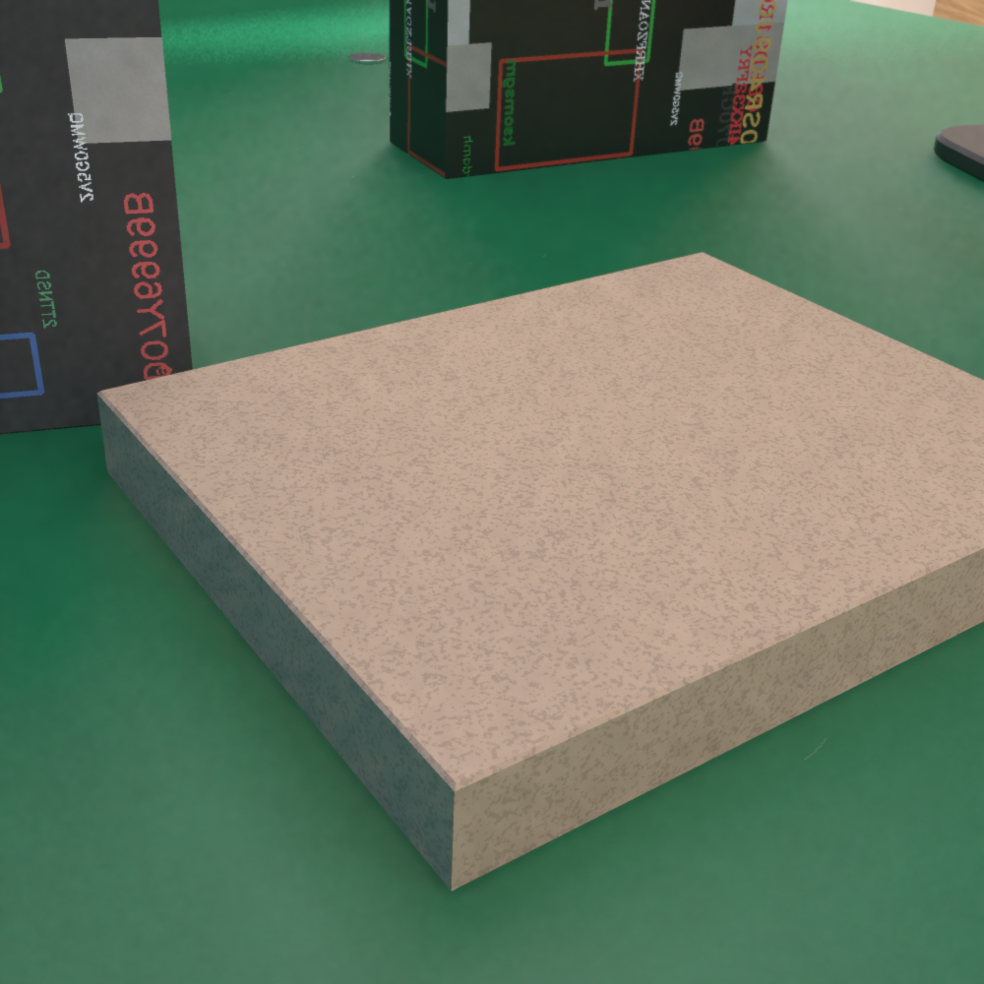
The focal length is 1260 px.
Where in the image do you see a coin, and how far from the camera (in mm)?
[366,58], 716 mm

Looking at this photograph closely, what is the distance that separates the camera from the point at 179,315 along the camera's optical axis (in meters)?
0.327

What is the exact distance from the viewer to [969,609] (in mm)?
269

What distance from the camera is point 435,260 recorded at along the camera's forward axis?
0.453 m

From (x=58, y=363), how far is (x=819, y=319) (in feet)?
0.684

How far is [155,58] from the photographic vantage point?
0.294m

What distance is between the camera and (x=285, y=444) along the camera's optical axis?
28.4cm

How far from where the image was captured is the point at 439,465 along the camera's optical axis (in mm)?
278

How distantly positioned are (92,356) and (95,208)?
4.0 cm

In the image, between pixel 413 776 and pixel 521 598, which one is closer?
pixel 413 776

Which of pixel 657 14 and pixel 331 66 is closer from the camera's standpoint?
pixel 657 14

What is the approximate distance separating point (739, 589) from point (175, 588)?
0.122 metres

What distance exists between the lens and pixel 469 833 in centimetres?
20.1

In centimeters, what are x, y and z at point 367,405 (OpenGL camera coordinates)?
(-3.0, 2.1, -30.2)

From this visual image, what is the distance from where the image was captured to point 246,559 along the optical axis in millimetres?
246

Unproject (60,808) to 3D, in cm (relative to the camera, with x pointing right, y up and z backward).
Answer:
(-7.5, -5.5, -21.9)

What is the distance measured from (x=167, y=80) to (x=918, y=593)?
0.540 meters

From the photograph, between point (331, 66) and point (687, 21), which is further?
point (331, 66)
